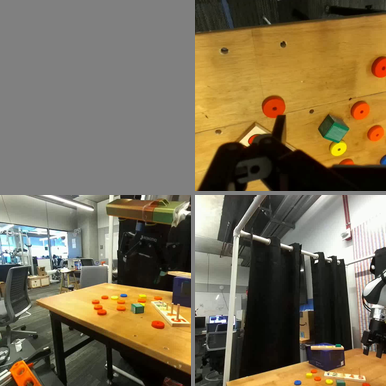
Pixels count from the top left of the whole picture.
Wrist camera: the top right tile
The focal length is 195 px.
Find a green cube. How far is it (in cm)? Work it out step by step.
Pixel: (333, 130)
Edge pixels: (322, 121), (343, 136)
Span in the image = √((343 − 322)² + (136 − 121)²) = 26 px
True span ≈ 4.8 cm
Distance = focal length × true span / span in the image = 195 × 4.8 / 26 = 36.0 cm
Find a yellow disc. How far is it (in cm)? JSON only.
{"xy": [338, 148], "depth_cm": 40.6}
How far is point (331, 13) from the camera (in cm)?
112.0
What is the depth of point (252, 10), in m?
1.032
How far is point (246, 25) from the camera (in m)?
1.055
